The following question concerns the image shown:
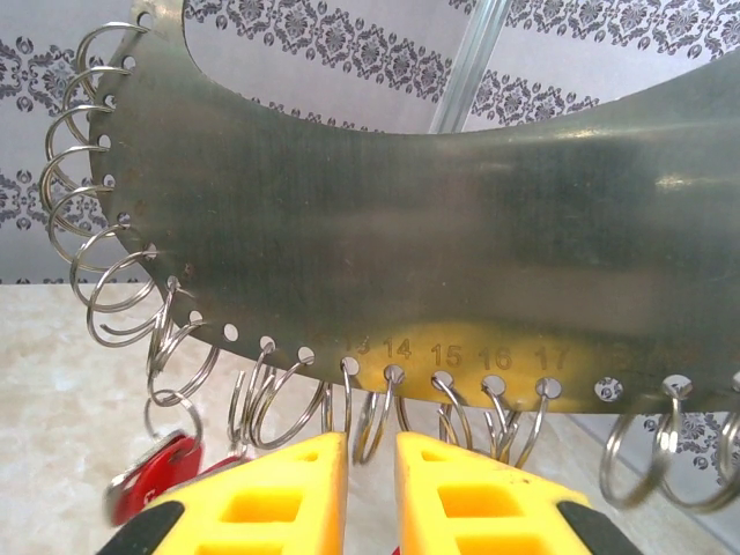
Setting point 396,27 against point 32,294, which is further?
point 396,27

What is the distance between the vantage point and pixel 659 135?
0.239 feet

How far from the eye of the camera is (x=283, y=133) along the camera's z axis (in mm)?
90

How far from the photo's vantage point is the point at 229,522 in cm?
6.7

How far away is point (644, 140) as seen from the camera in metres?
0.074

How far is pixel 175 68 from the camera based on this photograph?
0.095m

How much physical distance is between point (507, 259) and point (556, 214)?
0.45 inches

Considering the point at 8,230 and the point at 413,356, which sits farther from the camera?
the point at 8,230

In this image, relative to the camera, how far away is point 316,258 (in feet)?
0.306

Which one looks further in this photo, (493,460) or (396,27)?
(396,27)

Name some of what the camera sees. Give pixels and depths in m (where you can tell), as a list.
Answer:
- keyring (368, 428)
- glossy red tag (150, 480): 0.109 m

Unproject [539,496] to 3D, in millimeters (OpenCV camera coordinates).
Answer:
(25, 31, 65)

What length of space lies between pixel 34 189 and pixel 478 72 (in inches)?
25.25

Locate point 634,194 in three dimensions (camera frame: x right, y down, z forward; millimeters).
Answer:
(44, -15, 75)

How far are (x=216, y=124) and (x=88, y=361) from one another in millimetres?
408

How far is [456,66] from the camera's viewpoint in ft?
2.402

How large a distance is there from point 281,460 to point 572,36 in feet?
2.357

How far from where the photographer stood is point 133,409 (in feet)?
1.256
